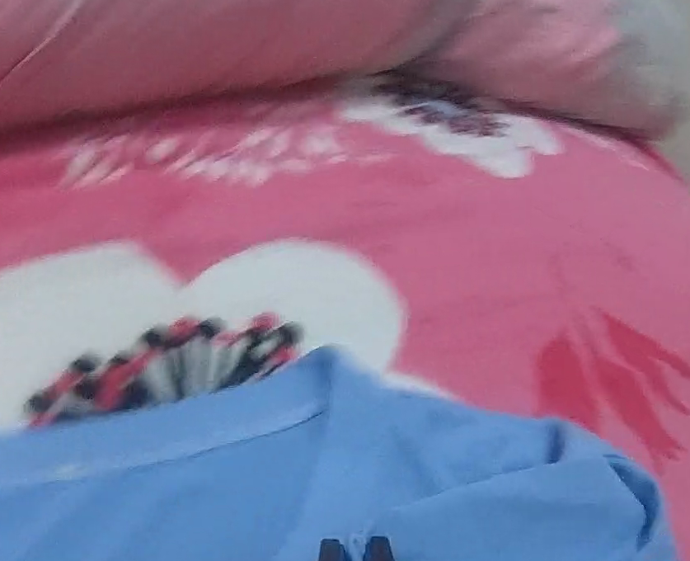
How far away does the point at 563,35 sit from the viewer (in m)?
0.528

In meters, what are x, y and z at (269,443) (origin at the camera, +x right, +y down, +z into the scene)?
(-0.025, 0.054, 0.198)

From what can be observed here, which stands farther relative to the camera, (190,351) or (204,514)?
(190,351)

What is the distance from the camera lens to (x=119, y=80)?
12.55 inches

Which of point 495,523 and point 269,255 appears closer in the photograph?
point 495,523

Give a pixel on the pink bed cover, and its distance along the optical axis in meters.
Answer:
(512, 256), 0.344 meters

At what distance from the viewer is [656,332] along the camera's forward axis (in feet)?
1.086

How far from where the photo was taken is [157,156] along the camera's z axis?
322mm

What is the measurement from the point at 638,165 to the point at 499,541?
54.6 cm

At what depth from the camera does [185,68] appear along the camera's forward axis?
34.1 cm

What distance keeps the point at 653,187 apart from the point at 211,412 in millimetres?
515

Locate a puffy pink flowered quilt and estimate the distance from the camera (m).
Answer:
(15, 11), 0.252 m

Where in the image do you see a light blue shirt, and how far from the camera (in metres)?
(15, 520), 0.150 metres

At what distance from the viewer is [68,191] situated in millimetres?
280

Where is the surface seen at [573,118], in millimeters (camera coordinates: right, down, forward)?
(243, -184, 621)

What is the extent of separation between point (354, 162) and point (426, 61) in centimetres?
18.6

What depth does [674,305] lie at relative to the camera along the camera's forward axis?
36.5 cm

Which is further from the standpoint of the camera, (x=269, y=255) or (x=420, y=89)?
(x=420, y=89)

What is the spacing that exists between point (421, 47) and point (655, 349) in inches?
11.62

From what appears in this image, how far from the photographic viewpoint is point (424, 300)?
28.6 cm
